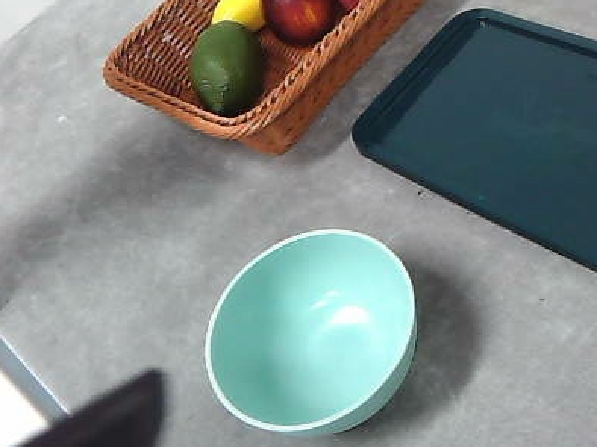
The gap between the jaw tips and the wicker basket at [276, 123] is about 0.396m.
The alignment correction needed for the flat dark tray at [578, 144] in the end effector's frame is 0.122m to the right and 0.043m down.
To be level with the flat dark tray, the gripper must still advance 0.337m.
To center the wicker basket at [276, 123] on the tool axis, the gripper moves 0.085m to the left and 0.039m down.
